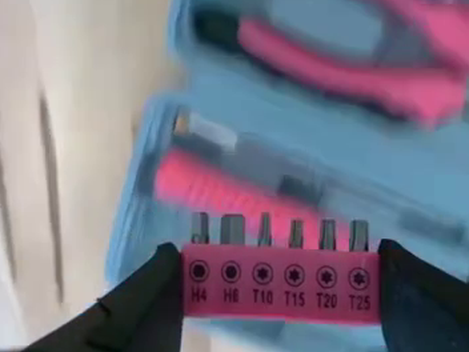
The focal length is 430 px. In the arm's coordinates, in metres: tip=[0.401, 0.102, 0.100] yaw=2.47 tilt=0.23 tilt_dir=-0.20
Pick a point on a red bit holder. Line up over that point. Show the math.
Red bit holder: pixel (280, 282)
Going straight down, the gripper lands at: (282, 275)
Gap right in the picture ≈ -0.001 m
Gap up in the picture ≈ 0.001 m
Picture right, in the arm's axes = (cos(yaw), sin(yaw)) = (cos(2.47), sin(2.47)) = (-0.783, 0.622)
Picture up, in the arm's axes = (-sin(yaw), cos(yaw)) = (-0.622, -0.783)
Move = gap right × picture right + gap up × picture up = -0.001 × (-0.783, 0.622) + 0.001 × (-0.622, -0.783) = (0.000, -0.001) m
New position = tip + move = (0.401, 0.102) + (0.000, -0.001) = (0.401, 0.101) m
Distance to move = √(0.000² + (-0.001)²) = 0.001 m
Lined up already (within 0.02 m)? 0.001 < 0.02, so yes
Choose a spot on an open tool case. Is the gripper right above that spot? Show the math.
Open tool case: pixel (351, 162)
Going straight down, the gripper lands at: (282, 275)
Gap right in the picture ≈ 0.020 m
Gap up in the picture ≈ -0.007 m, after correcting for the viewing angle (in raw pixels, the point is above the landing spot)
Picture right, in the arm's axes = (cos(yaw), sin(yaw)) = (cos(2.47), sin(2.47)) = (-0.783, 0.622)
Picture up, in the arm's axes = (-sin(yaw), cos(yaw)) = (-0.622, -0.783)
Move = gap right × picture right + gap up × picture up = 0.020 × (-0.783, 0.622) + (-0.007) × (-0.622, -0.783) = (-0.011, 0.018) m
New position = tip + move = (0.401, 0.102) + (-0.011, 0.018) = (0.390, 0.120) m
Distance to move = √((-0.011)² + 0.018²) = 0.021 m
Lined up (within 0.02 m)? 0.021 ≥ 0.02, so no
